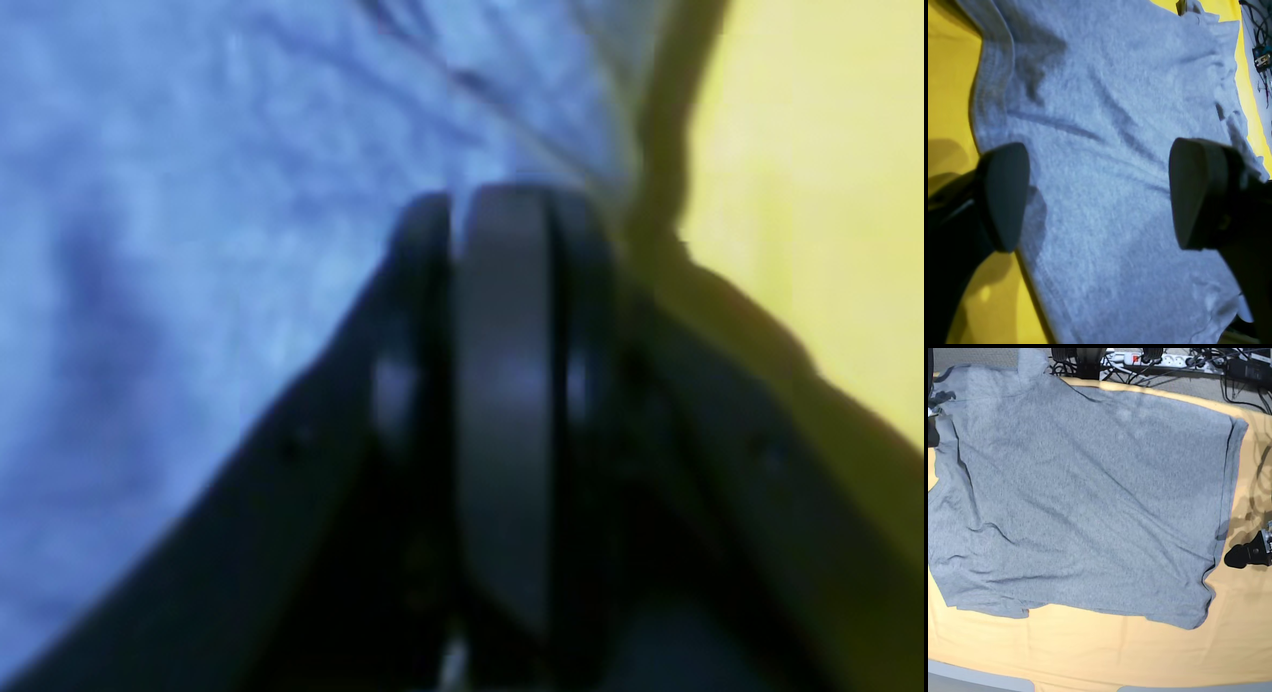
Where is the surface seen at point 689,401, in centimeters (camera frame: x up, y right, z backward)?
(-0.4, 1.8, -9.0)

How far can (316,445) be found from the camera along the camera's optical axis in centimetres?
8.6

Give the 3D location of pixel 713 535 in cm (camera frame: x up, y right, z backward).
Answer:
(-1.3, 1.7, -7.9)

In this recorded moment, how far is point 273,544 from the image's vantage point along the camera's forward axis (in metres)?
0.076

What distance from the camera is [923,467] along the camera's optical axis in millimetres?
131

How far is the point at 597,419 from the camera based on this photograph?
0.092 metres

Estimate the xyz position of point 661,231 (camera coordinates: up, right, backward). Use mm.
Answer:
(13, 23, -136)

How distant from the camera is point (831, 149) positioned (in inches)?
5.17

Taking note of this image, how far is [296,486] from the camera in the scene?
8.2 centimetres

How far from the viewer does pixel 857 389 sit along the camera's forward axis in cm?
13.2

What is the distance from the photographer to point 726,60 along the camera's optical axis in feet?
0.437

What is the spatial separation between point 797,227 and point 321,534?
0.077 metres

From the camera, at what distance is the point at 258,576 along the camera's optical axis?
74 millimetres
